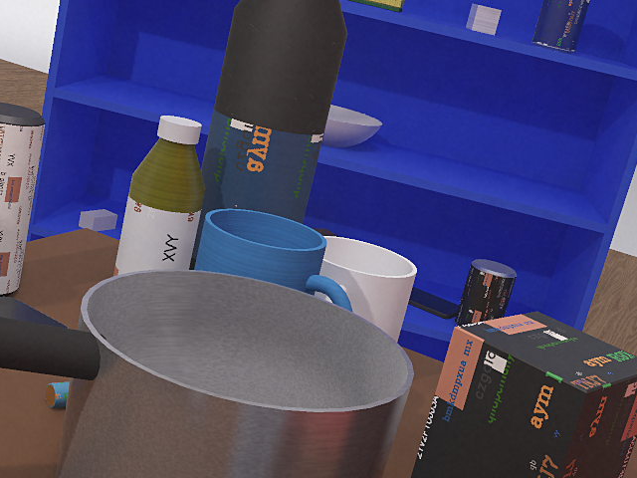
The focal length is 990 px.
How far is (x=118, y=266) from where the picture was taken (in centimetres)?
72.2

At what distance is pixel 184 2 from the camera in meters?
1.761

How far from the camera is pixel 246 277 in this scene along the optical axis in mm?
580

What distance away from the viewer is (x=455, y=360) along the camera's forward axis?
18.44 inches

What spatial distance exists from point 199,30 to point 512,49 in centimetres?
59.0

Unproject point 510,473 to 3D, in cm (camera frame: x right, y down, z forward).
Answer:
(8.6, 10.6, 45.1)

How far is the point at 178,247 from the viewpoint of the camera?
0.712m

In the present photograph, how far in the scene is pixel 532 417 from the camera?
442 millimetres

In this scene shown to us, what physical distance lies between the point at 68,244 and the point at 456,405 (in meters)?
0.487

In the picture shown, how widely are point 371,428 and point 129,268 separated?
0.312 metres

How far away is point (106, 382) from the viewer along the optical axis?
442 millimetres

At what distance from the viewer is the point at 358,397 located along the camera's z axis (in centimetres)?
55.6

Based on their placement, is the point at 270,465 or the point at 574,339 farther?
the point at 574,339

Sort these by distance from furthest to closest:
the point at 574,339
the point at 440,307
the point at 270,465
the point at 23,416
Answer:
the point at 440,307 > the point at 23,416 > the point at 574,339 > the point at 270,465

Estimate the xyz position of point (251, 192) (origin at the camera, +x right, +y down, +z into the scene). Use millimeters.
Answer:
(-50, -35, 743)

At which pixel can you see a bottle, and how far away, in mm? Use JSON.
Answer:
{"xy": [163, 202], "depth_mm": 697}

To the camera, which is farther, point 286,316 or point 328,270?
point 328,270

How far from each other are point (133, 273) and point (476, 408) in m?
0.200
